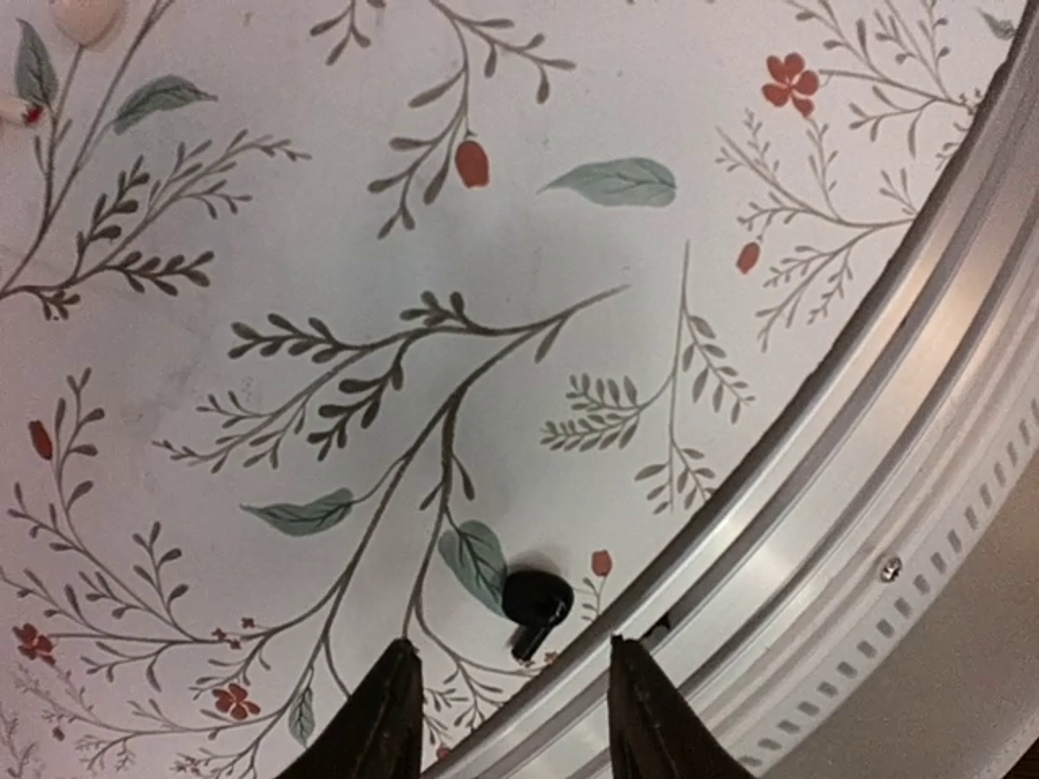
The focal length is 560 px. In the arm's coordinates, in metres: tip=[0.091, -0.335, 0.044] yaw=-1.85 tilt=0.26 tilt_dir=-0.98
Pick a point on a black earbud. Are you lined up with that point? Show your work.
Black earbud: pixel (536, 596)
Spot straight below the gripper: (488, 547)
Gap right in the picture ~ 0.011 m
Gap up in the picture ~ -0.013 m
Picture right, in the arm's axes = (cos(yaw), sin(yaw)) = (cos(-1.85), sin(-1.85)) = (-0.276, -0.961)
Picture up, in the arm's axes = (-sin(yaw), cos(yaw)) = (0.961, -0.276)
Move = gap right * picture right + gap up * picture up = 0.011 * (-0.276, -0.961) + (-0.013) * (0.961, -0.276) = (-0.016, -0.007) m
Target = tip + move = (0.091, -0.335) + (-0.016, -0.007) = (0.075, -0.342) m
Length of the move = sqrt((-0.016)**2 + (-0.007)**2) = 0.017 m
Lined up (within 0.02 m)? 0.017 < 0.02, so yes
